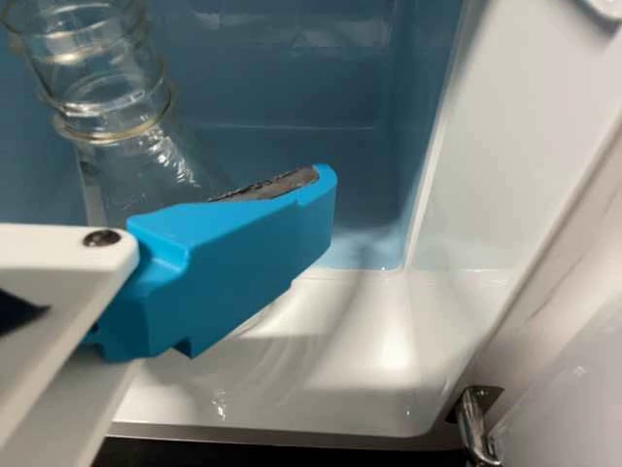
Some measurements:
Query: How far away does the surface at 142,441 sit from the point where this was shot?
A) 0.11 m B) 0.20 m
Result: B) 0.20 m
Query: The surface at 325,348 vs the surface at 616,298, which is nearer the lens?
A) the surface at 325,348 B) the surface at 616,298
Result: B) the surface at 616,298
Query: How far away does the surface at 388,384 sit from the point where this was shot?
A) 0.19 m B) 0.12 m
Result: A) 0.19 m
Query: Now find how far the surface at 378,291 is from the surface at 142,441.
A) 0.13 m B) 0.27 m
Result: A) 0.13 m
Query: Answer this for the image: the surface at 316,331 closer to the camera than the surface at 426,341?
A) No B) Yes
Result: A) No
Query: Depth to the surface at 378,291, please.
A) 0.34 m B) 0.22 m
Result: B) 0.22 m
